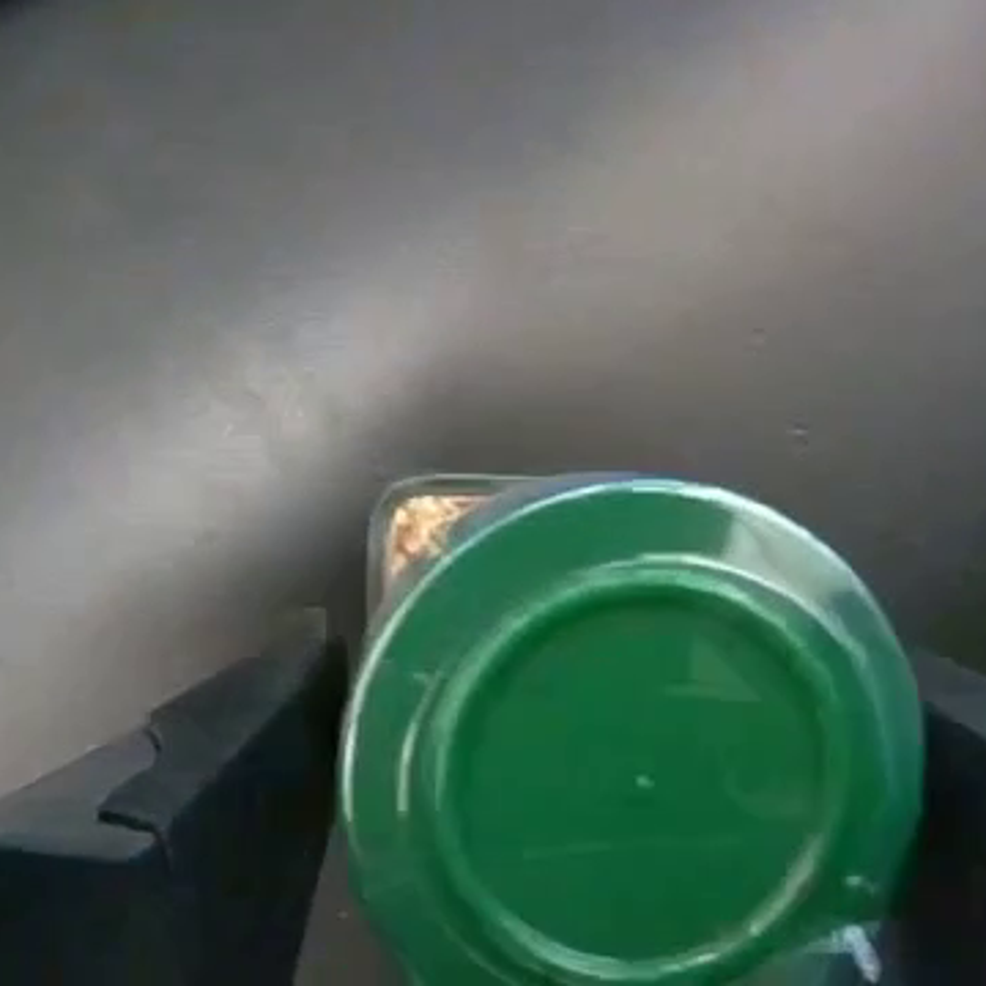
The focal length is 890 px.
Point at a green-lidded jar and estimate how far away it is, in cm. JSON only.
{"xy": [634, 754], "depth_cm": 6.5}
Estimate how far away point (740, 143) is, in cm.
17.6
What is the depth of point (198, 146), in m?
0.166
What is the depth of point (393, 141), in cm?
16.9
